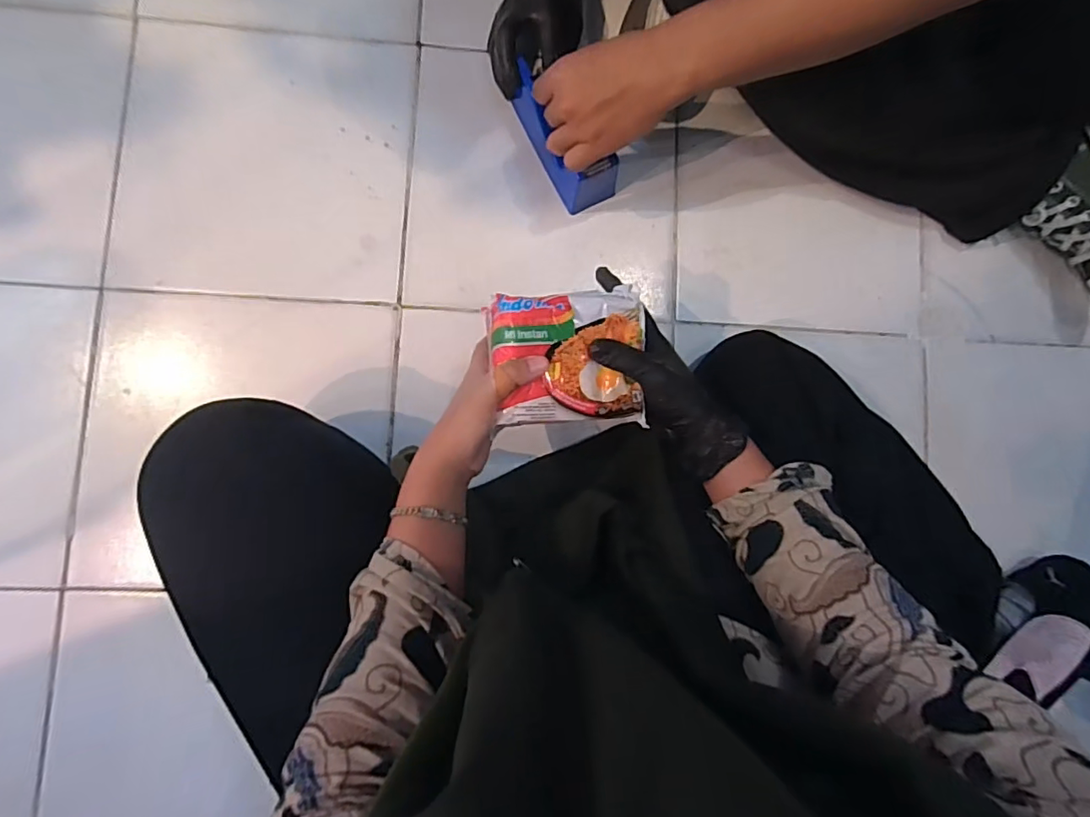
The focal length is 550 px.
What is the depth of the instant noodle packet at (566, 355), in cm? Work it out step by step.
Edges: (486, 335), (645, 335)
Actual size ≈ 12.3 cm
Size in pixels = 645 − 486 = 159 px
Distance = focal length × actual size / size in pixels = 550 × 12.3 / 159 = 42.5 cm
